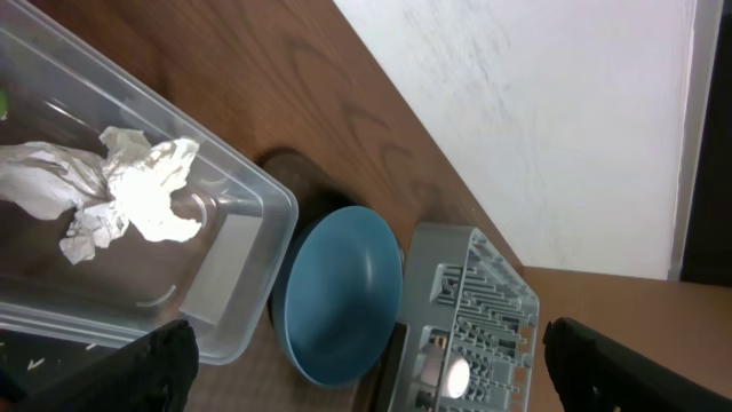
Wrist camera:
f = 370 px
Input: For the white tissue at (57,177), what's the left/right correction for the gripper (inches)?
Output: Approximately 7.4 inches left.
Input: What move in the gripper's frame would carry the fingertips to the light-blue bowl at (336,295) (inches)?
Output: The gripper should go 1.6 inches left, 9.4 inches down and 12.0 inches forward.
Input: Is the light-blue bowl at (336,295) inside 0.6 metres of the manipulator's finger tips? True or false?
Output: true
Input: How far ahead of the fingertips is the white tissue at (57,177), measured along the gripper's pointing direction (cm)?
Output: Still 13.6 centimetres.
